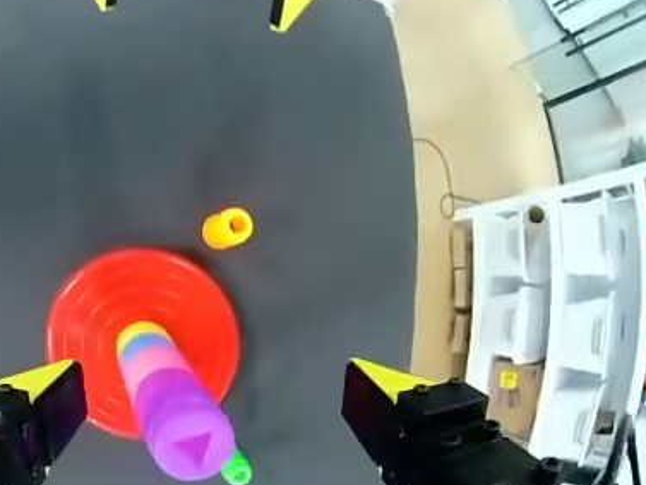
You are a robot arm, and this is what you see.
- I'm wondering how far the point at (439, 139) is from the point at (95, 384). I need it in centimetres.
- I'd say 177.5 centimetres.
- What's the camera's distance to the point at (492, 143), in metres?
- Roughly 2.006 metres.
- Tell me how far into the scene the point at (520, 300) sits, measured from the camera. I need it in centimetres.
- Roughly 130.8 centimetres.
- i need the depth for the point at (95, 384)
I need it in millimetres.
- 234 millimetres or so.
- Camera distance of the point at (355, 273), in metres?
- About 0.409 metres.
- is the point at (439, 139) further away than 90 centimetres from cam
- yep
